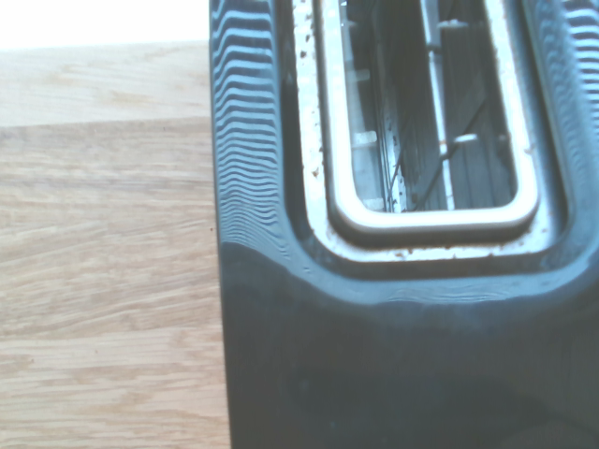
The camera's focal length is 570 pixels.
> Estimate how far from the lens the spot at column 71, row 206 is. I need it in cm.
27.0 cm
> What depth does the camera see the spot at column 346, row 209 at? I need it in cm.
10.9 cm
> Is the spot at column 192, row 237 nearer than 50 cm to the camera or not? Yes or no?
Yes
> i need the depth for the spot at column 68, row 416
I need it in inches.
9.5 in
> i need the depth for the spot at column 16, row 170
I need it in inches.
10.8 in
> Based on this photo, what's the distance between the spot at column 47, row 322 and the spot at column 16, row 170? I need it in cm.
7.6 cm
